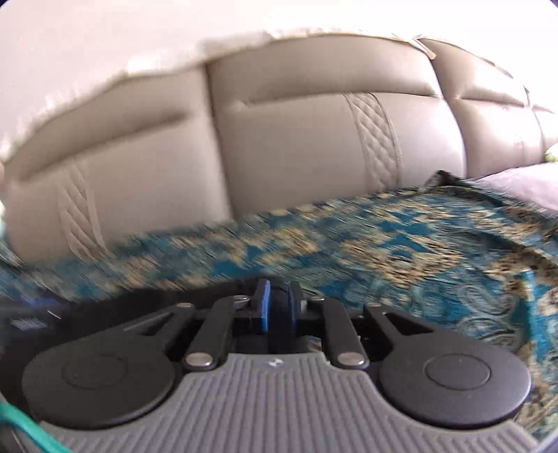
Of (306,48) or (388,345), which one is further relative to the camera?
(306,48)

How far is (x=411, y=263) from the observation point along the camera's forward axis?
0.248m

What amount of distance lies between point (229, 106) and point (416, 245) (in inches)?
18.27

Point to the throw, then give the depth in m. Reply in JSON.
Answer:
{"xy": [418, 250], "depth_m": 0.266}

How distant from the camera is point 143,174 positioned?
468 mm

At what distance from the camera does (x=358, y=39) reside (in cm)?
52.1

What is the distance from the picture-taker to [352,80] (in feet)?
1.735

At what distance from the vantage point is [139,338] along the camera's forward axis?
61 millimetres

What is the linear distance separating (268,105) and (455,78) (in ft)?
2.037

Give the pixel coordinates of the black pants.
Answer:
[139,306]

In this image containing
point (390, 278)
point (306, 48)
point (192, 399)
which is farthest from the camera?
point (306, 48)

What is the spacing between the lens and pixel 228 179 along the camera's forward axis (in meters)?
0.516

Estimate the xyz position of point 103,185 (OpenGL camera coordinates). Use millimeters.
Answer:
(-366, 83, -449)

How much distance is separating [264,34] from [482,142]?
69.4cm

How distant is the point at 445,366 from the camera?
0.047 metres

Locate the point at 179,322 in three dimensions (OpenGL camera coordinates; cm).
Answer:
(-3.1, -3.1, -7.4)

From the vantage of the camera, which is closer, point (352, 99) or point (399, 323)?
point (399, 323)

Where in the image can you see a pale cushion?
(523, 181)

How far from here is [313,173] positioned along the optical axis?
0.513 m

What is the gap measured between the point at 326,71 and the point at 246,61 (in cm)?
18.7
